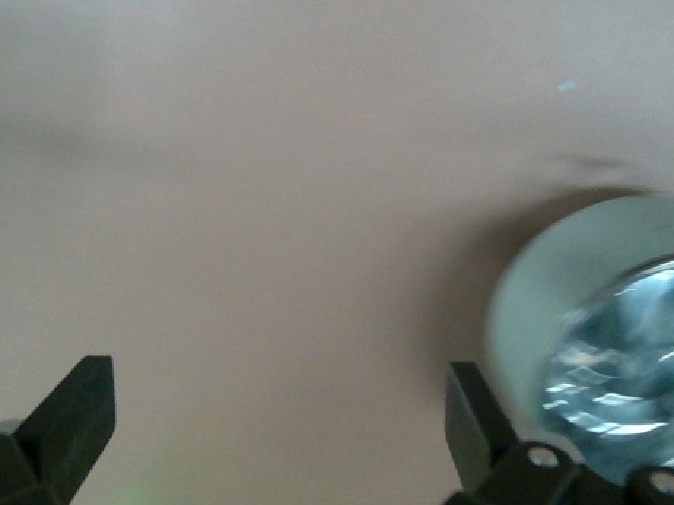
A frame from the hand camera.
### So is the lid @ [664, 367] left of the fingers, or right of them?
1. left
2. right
2

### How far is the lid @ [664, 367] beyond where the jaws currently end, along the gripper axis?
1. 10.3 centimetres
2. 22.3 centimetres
2

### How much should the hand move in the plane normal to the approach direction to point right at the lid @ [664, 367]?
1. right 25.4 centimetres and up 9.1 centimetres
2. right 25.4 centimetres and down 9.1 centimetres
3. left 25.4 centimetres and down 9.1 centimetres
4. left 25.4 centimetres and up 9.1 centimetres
2

